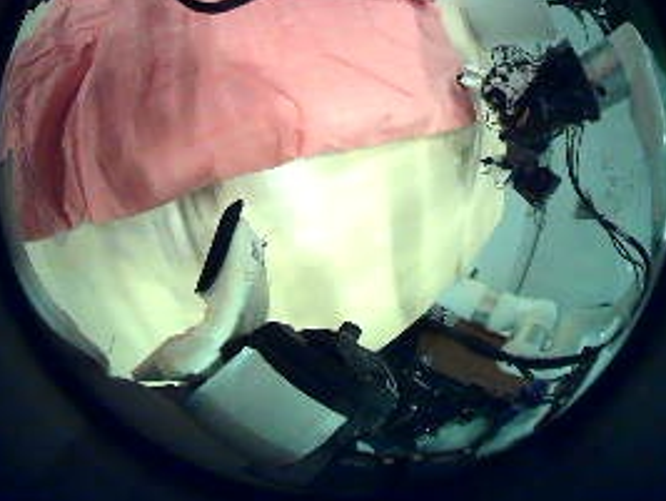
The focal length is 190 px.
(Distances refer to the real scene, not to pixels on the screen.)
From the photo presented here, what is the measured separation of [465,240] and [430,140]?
27.2 centimetres

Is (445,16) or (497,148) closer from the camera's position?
(445,16)

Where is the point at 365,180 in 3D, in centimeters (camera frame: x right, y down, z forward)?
(3.3, -6.8, 18.2)

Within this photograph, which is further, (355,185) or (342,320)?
(342,320)

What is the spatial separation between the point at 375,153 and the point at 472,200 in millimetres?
302

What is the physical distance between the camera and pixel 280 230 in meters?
0.165

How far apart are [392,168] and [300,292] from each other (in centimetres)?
16.6

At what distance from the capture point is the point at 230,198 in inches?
5.22

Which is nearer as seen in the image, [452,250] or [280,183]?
[280,183]

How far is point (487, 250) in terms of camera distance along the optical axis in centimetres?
112.2

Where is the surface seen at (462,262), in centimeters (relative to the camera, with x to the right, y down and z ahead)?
(30.0, 5.9, 42.2)

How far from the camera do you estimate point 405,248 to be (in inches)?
10.40

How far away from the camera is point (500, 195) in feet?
1.524

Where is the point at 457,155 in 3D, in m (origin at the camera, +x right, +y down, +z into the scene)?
(0.214, -0.135, 0.254)

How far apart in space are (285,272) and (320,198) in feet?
0.257

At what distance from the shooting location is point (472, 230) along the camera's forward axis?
39.3 cm

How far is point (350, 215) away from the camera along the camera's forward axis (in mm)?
192

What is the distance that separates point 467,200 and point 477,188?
0.187 feet

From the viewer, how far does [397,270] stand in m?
0.278

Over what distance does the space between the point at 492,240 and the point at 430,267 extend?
3.652ft

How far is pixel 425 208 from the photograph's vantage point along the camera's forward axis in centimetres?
25.4
